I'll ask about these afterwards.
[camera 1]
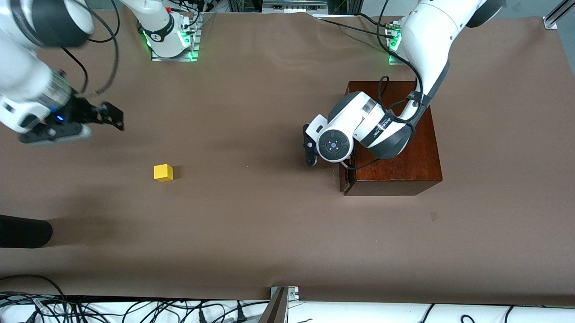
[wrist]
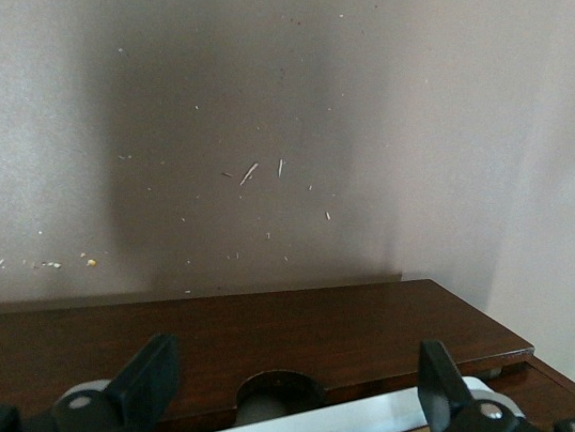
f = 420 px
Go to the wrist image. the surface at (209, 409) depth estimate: 6.9 inches
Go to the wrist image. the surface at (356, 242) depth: 12.1 inches
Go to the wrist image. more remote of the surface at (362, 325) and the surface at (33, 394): the surface at (362, 325)
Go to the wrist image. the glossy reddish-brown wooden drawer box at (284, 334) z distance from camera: 9.2 inches
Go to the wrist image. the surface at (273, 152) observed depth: 10.5 inches
